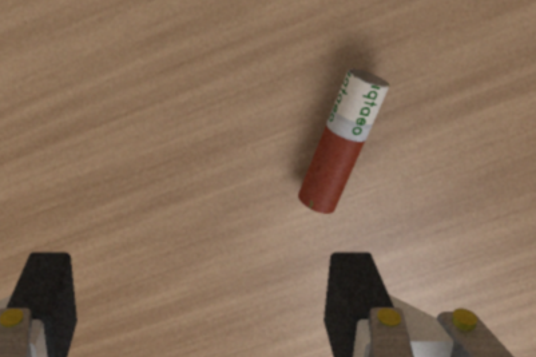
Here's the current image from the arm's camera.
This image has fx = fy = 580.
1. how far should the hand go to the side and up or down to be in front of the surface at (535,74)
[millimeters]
The in-plane displacement between the gripper axis and the surface at (535,74) amounts to 149 millimeters to the right and 9 millimeters up.
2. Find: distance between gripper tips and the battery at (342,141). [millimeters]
The straight-line distance between the gripper tips and the battery at (342,141) is 127 millimeters.
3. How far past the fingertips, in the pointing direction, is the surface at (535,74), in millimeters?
In the gripper's forward direction, the gap from the tips to the surface at (535,74) measures 128 millimeters.
